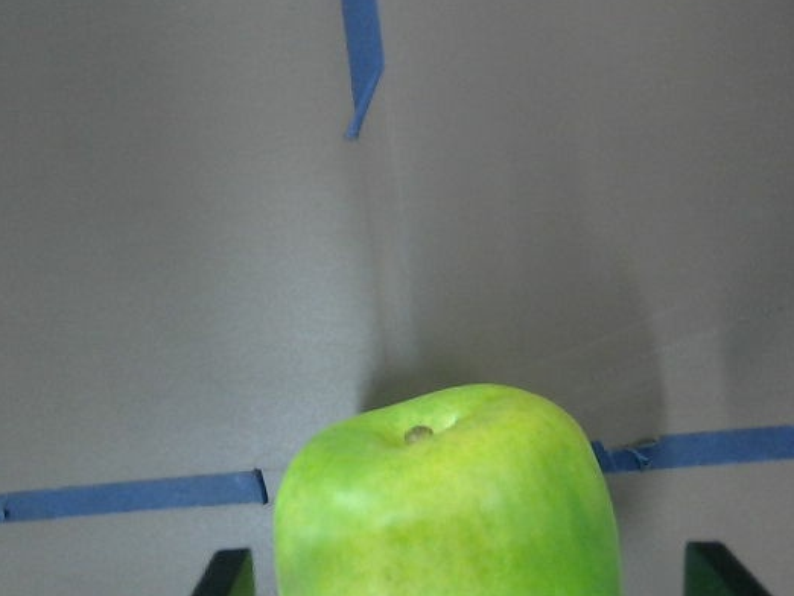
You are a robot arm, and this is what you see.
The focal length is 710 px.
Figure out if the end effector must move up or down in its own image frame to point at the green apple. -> up
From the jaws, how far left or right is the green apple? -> 5 millimeters to the left
